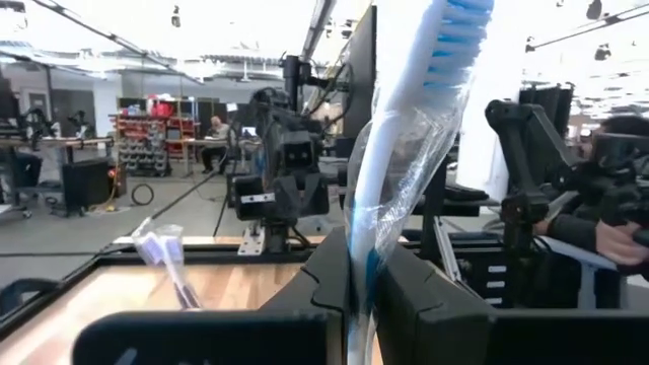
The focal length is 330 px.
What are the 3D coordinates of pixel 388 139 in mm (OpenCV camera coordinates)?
(14, -11, 77)

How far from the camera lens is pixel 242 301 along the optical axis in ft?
1.991

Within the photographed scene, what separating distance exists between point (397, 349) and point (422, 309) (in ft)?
0.059

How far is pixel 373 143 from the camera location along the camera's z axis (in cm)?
7.7

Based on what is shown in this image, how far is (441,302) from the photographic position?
61 mm

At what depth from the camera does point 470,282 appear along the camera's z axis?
0.852 meters

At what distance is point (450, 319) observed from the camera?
0.159ft

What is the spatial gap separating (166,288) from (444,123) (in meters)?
0.697

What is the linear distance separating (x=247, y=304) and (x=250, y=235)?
0.913 feet

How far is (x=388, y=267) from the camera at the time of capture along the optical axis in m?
0.078

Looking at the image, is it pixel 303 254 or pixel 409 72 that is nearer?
pixel 409 72

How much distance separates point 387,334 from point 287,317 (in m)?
0.051

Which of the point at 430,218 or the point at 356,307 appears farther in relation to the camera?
the point at 430,218

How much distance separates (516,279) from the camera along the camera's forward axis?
2.787 ft

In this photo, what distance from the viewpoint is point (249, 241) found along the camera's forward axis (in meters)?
0.826

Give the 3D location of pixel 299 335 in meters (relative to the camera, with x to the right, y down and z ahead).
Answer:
(-0.003, 0.016, 0.035)

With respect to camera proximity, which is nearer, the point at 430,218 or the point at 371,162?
the point at 371,162
